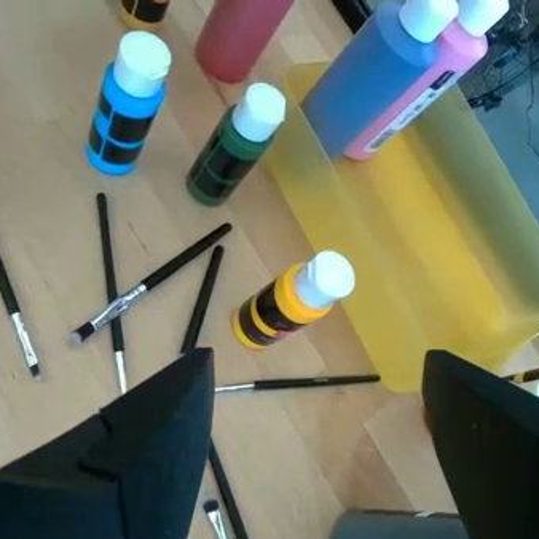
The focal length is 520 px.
Prompt: If this photo were rotated 360 degrees, which side would the blue bottle located at 128,98 be on, left or right?
Response: left

Prompt: Were the tall purple squeeze bottle located at 383,72 dragged directly away from the gripper, would it drift left or right in this view?
Response: right

Prompt: If the arm must approach the tall purple squeeze bottle located at 383,72 from the side without crossing over the green bottle located at 233,144 in the image, should it come from the right or left?
Response: right

Prompt: After swapping the blue bottle located at 128,98 with the green bottle located at 233,144, is the green bottle located at 233,144 on the left or right side of the blue bottle located at 128,98, as seen by the camera?
Response: left

